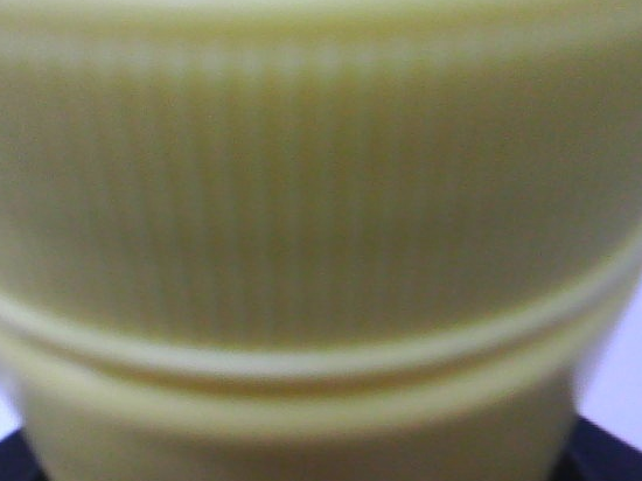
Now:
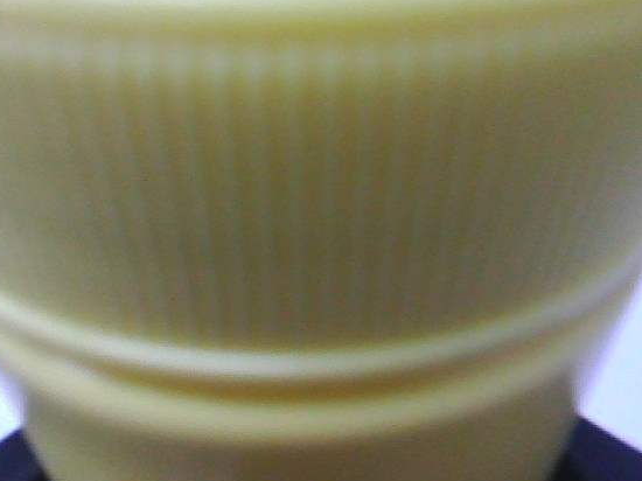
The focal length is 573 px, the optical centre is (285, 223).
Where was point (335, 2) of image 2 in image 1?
moved
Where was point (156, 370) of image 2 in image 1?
moved
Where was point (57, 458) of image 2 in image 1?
moved
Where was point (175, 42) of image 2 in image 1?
moved
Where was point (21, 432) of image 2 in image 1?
on the gripper
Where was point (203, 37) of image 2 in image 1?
moved
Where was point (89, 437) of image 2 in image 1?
moved
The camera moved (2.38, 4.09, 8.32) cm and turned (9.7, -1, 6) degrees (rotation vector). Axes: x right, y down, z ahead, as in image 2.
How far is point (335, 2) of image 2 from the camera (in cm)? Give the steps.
Same point in image 1: it moved, so can't triangulate
Depth by eye: about 7.0 cm
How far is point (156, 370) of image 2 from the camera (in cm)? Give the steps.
Same point in image 1: it moved, so can't triangulate
Depth by eye: about 6.4 cm
